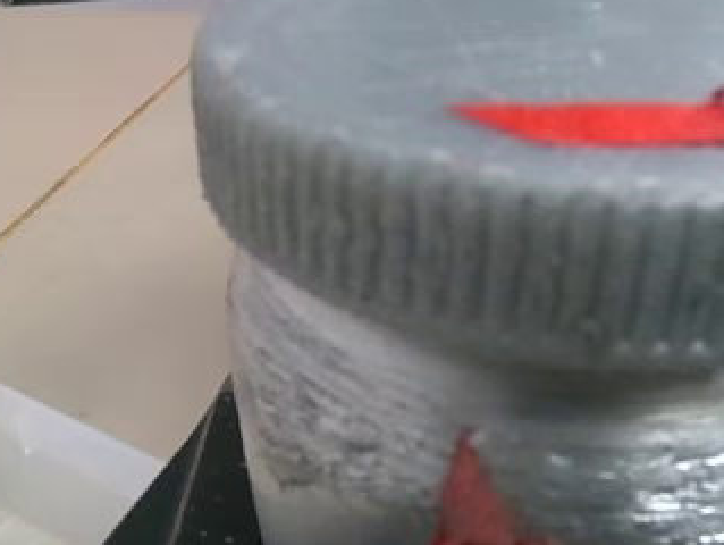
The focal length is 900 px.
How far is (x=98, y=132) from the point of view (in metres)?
0.492

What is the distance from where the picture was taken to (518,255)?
5.1 centimetres

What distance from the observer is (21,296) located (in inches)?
13.86

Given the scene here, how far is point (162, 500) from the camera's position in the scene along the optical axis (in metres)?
0.070

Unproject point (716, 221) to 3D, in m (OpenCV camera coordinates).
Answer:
(0.020, -0.003, 0.049)

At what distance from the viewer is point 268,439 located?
0.059 meters

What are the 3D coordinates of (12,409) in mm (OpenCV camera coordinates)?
(-100, 40, 258)

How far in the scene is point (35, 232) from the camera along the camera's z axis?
0.395 meters

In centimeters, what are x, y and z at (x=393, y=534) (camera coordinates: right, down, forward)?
(0.2, 1.6, 5.5)

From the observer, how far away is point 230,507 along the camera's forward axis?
0.067 meters

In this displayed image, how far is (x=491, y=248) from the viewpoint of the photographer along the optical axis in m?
0.051

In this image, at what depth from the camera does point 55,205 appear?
1.372ft
